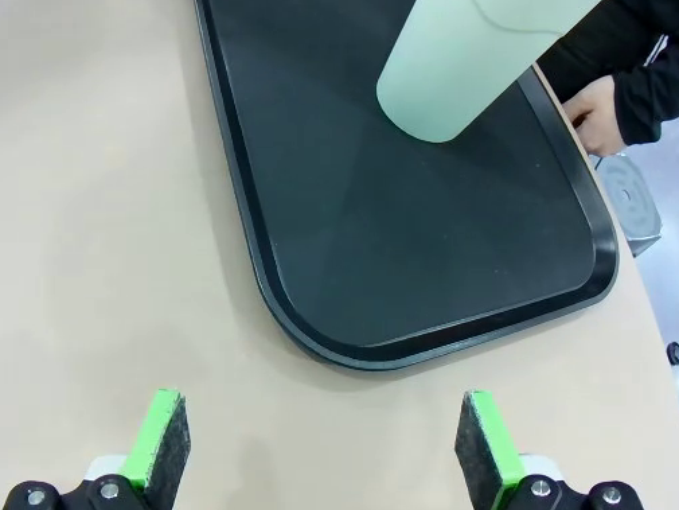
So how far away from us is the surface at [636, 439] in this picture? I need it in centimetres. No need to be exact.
28 centimetres.
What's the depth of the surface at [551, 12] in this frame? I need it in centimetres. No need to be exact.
20 centimetres.
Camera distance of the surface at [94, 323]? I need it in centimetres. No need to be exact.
21 centimetres.
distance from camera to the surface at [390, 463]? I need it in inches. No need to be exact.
9 inches.
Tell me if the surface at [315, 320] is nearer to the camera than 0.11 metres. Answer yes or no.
No.
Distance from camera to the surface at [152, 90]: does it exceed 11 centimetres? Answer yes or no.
Yes.
